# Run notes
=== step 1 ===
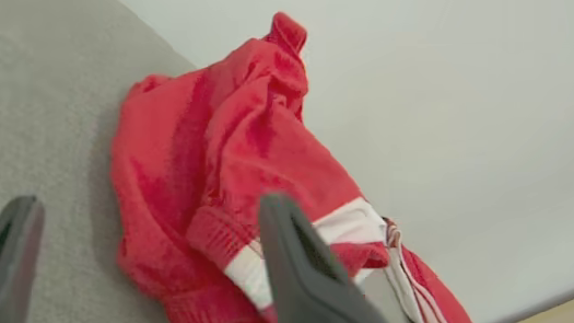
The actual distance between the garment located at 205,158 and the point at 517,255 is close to 120.8 cm.
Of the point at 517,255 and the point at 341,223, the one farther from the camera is the point at 517,255.
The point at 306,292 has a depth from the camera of 8.3 cm.
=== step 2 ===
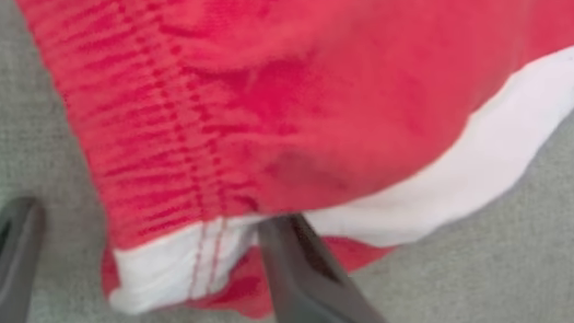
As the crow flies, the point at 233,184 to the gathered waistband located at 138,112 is 2.0 cm.
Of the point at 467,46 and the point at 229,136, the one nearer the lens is the point at 229,136.
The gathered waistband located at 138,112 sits 8.2 cm from the camera.
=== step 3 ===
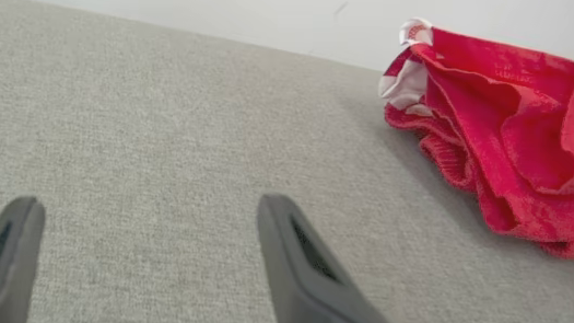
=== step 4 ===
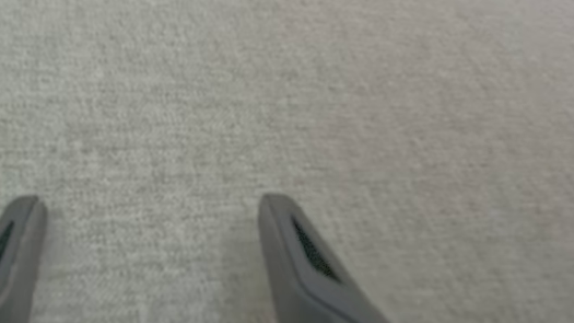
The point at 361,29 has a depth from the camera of 17.4 cm.
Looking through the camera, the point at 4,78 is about 10.5 cm away.
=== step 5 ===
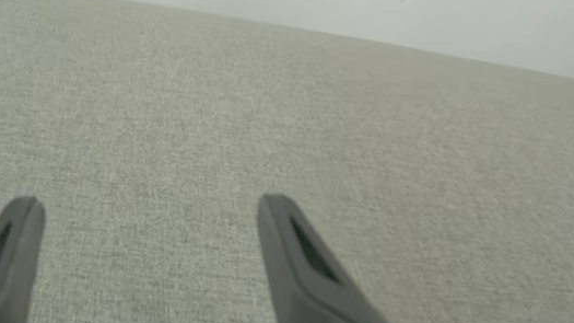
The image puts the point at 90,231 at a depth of 19.8 cm.
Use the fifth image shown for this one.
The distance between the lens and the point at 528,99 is 42.8 cm.
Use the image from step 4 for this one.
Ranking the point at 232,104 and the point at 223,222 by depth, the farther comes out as the point at 232,104.
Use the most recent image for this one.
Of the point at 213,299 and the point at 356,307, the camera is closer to the point at 356,307.
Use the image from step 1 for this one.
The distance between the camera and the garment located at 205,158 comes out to 22.8 cm.
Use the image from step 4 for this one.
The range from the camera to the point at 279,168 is 12.2 cm.
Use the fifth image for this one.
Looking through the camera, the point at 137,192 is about 22.2 cm away.
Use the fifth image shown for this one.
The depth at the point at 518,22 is 70.8 cm.
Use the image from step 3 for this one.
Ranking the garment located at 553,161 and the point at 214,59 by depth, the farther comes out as the point at 214,59.
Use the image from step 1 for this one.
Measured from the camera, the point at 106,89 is 27.7 cm away.
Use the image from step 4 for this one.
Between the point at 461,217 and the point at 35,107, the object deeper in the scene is the point at 461,217.
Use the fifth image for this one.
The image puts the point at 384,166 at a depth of 29.0 cm.
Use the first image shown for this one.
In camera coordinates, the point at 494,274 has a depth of 135.8 cm.
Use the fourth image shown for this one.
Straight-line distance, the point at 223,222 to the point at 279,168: 2.1 cm.
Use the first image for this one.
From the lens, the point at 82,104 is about 24.9 cm away.
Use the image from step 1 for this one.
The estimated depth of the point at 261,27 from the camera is 68.8 cm.
